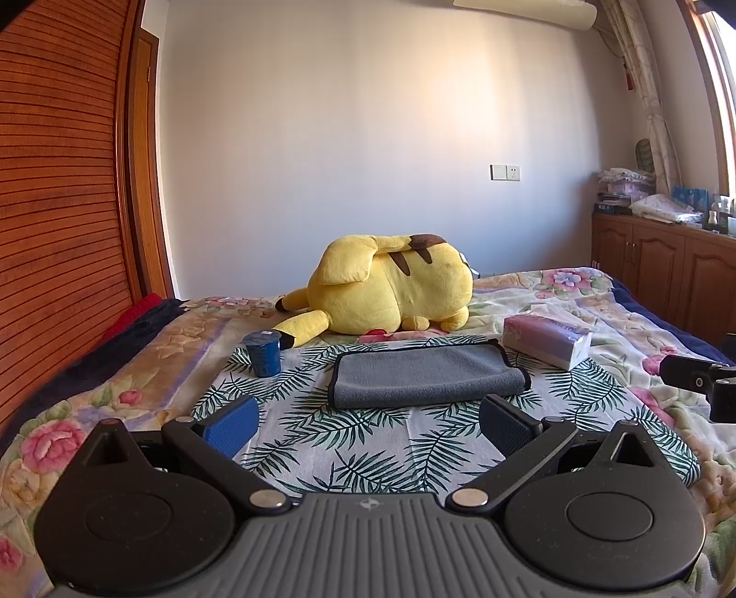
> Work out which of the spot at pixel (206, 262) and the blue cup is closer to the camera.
The blue cup.
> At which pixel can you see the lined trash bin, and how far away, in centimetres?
Not in the image.
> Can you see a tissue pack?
Yes.
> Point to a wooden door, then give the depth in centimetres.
(145, 184), 146.9 cm
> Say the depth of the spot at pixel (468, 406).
Approximately 45.9 cm.
